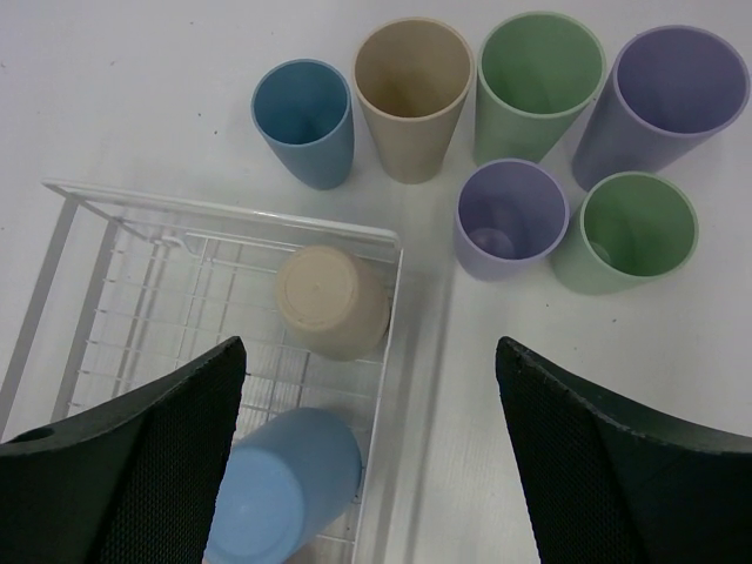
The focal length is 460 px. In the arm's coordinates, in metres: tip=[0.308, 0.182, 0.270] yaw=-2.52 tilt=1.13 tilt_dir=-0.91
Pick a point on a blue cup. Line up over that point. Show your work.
Blue cup: at (301, 105)
Where the gripper would land: (398, 386)
Error right in the image ~ -0.077 m
Error up in the image ~ 0.237 m
Image right, in the arm's axes = (cos(yaw), sin(yaw)) = (cos(-2.52), sin(-2.52)) = (-0.813, -0.582)
Image up, in the arm's axes = (-sin(yaw), cos(yaw)) = (0.582, -0.813)
Move = error right * image right + error up * image up = -0.077 * (-0.813, -0.582) + 0.237 * (0.582, -0.813) = (0.201, -0.148) m
New position = tip + move = (0.308, 0.182) + (0.201, -0.148) = (0.509, 0.034) m
Length of the move = sqrt(0.201**2 + (-0.148)**2) = 0.250 m
Lined up to begin with (within 0.02 m)? 0.250 >= 0.02, so no
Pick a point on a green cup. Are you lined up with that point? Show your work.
Green cup: at (542, 67)
Where the gripper would land: (398, 386)
Error right in the image ~ 0.123 m
Error up in the image ~ 0.243 m
Image right, in the arm's axes = (cos(yaw), sin(yaw)) = (cos(-2.52), sin(-2.52)) = (-0.813, -0.582)
Image up, in the arm's axes = (-sin(yaw), cos(yaw)) = (0.582, -0.813)
Move = error right * image right + error up * image up = 0.123 * (-0.813, -0.582) + 0.243 * (0.582, -0.813) = (0.041, -0.269) m
New position = tip + move = (0.308, 0.182) + (0.041, -0.269) = (0.349, -0.087) m
Length of the move = sqrt(0.041**2 + (-0.269)**2) = 0.272 m
Lined up (within 0.02 m)? 0.272 >= 0.02, so no
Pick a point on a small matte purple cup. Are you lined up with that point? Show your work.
Small matte purple cup: at (512, 208)
Where the gripper would land: (398, 386)
Error right in the image ~ 0.100 m
Error up in the image ~ 0.141 m
Image right, in the arm's axes = (cos(yaw), sin(yaw)) = (cos(-2.52), sin(-2.52)) = (-0.813, -0.582)
Image up, in the arm's axes = (-sin(yaw), cos(yaw)) = (0.582, -0.813)
Move = error right * image right + error up * image up = 0.100 * (-0.813, -0.582) + 0.141 * (0.582, -0.813) = (0.001, -0.173) m
New position = tip + move = (0.308, 0.182) + (0.001, -0.173) = (0.309, 0.009) m
Length of the move = sqrt(0.001**2 + (-0.173)**2) = 0.173 m
Lined up (within 0.02 m)? 0.173 >= 0.02, so no
